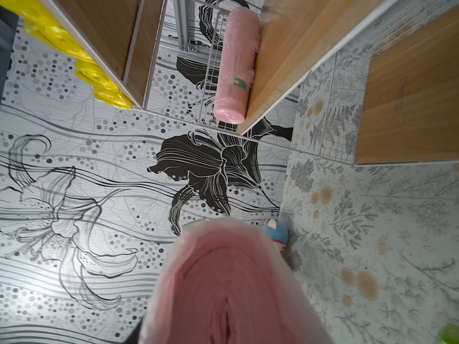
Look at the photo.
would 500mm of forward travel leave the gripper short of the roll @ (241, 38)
no
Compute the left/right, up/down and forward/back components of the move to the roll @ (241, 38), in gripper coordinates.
right: 2.6cm, up: 12.3cm and forward: 25.4cm
